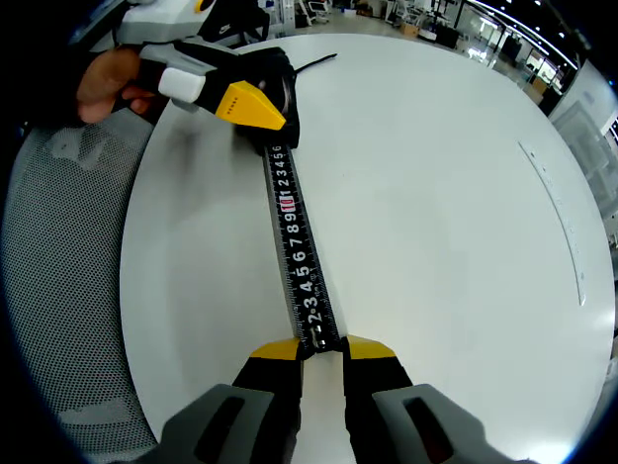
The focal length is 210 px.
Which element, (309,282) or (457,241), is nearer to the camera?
(309,282)

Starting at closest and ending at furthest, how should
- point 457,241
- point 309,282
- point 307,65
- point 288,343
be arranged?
point 288,343 → point 309,282 → point 457,241 → point 307,65

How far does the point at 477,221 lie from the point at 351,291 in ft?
0.462

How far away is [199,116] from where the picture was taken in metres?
0.222

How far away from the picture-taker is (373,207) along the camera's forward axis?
0.521ft

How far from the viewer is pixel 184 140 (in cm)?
20.4

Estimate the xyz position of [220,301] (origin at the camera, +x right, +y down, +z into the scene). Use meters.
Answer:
(-0.065, 0.049, 0.136)

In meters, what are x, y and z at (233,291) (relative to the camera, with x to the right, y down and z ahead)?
(-0.054, 0.042, 0.139)

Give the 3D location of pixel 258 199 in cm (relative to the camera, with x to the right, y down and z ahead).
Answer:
(-4.1, -2.7, 16.5)

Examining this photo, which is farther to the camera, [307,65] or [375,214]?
[307,65]

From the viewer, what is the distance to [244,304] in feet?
0.443

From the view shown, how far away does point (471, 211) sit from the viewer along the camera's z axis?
155 mm

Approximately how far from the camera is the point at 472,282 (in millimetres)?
131

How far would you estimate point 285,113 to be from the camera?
143mm

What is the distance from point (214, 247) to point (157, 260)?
6.2 cm

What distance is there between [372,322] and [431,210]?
0.105 metres

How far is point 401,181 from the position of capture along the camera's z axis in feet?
0.550

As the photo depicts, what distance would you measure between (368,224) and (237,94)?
13.6 cm

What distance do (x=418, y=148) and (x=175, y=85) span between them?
22.8cm

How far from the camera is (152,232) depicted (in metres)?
0.160

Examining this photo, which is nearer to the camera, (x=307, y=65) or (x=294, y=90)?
(x=294, y=90)

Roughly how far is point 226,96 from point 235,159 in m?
0.072

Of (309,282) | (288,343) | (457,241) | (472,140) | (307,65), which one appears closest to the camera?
(288,343)
